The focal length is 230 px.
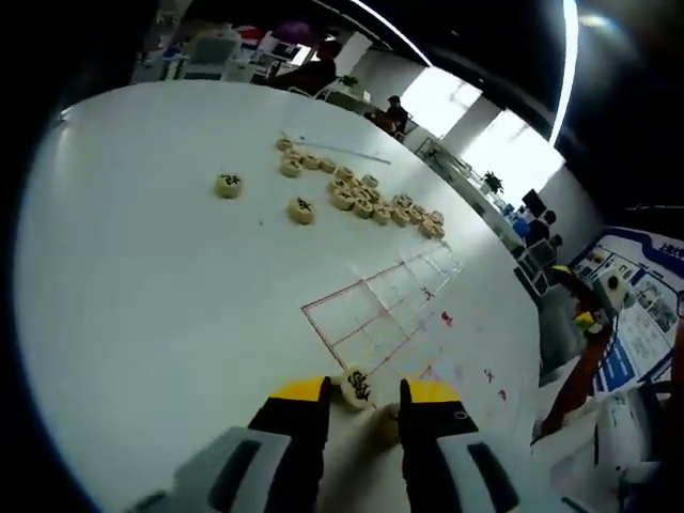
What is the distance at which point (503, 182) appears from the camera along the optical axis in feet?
11.640

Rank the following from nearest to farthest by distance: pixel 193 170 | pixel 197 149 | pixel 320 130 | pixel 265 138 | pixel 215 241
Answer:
pixel 215 241 → pixel 193 170 → pixel 197 149 → pixel 265 138 → pixel 320 130

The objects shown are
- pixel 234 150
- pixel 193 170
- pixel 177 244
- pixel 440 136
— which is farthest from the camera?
pixel 440 136

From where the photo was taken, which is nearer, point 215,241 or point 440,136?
point 215,241

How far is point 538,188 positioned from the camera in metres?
3.126

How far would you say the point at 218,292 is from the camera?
0.121 meters

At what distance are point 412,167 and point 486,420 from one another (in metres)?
0.696

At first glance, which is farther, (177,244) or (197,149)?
(197,149)

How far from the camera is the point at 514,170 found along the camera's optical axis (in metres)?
3.327

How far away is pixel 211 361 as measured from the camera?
9.6cm

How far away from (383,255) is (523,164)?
4.888 meters

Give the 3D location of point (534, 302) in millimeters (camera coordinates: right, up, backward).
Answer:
(570, -86, -562)

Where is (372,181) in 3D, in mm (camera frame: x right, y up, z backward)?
(22, 151, -336)

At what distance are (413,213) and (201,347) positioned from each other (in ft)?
1.094

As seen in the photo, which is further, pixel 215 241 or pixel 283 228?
pixel 283 228

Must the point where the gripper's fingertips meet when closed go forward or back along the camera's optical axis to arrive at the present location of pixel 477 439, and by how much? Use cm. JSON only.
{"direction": "back", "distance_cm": 7.1}

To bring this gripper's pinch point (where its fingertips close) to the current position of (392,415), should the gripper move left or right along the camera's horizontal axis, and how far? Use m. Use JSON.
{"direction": "right", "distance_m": 0.023}

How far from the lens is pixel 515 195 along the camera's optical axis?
346.7 cm

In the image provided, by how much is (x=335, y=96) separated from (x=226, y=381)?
4.665 m

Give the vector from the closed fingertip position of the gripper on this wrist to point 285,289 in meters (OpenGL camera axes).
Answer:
(-0.048, 0.042, -0.027)

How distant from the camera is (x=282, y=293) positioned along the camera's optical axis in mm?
147

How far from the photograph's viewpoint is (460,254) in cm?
37.5

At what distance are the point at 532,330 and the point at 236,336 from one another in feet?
1.827

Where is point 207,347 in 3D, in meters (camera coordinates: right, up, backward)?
(-0.082, -0.039, -0.099)

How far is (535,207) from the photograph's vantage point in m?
3.138

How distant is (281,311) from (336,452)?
0.094 m

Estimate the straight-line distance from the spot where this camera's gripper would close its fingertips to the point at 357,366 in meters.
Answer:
0.021
